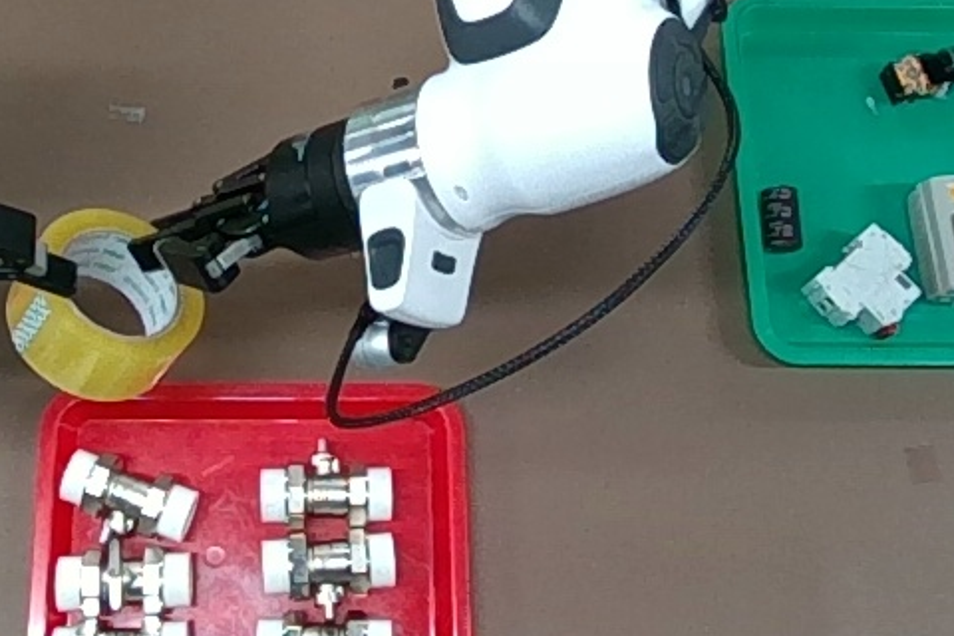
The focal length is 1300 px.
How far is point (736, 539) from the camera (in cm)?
102.8
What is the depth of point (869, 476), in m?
1.042
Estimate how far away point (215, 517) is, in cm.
103.1
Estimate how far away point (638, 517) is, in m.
1.034
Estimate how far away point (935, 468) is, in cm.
104.6
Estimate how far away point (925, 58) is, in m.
1.127
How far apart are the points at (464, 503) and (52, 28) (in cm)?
55.2
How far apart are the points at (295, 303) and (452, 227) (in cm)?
42.5
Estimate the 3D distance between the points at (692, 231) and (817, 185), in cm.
11.9
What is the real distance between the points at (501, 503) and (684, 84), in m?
0.518
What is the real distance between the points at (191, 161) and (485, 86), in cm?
52.0
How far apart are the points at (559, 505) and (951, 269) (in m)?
0.370
